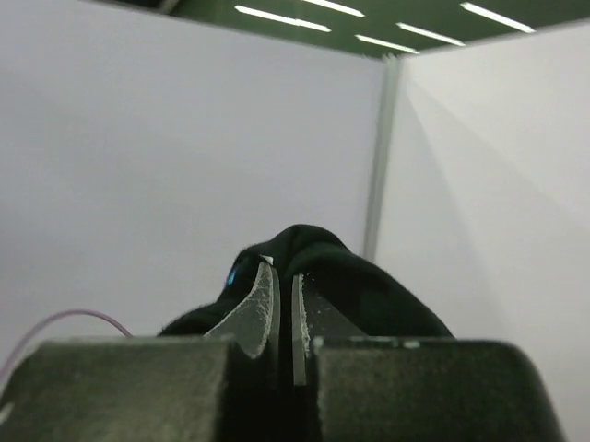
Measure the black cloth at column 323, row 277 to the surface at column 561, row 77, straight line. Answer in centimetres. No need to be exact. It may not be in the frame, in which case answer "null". 66 cm
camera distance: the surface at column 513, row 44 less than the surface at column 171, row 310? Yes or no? Yes
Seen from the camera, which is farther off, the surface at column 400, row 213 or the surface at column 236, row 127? The surface at column 400, row 213
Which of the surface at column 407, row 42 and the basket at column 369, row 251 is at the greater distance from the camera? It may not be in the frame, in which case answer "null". null
